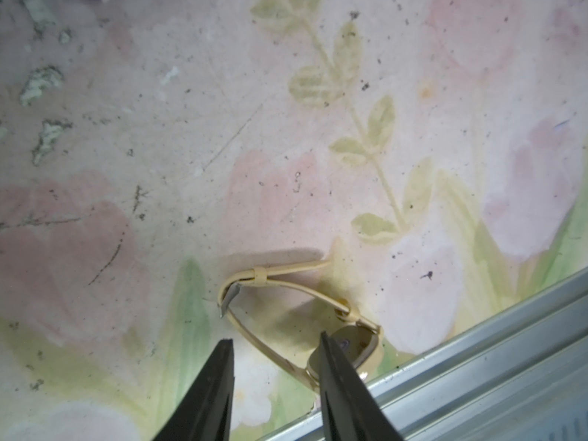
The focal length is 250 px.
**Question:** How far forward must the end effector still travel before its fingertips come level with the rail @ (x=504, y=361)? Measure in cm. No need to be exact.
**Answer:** 4 centimetres

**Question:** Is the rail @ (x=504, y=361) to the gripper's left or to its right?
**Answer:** right

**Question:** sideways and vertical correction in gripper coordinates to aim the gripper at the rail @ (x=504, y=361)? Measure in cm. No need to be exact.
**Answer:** right by 15 centimetres / down by 7 centimetres

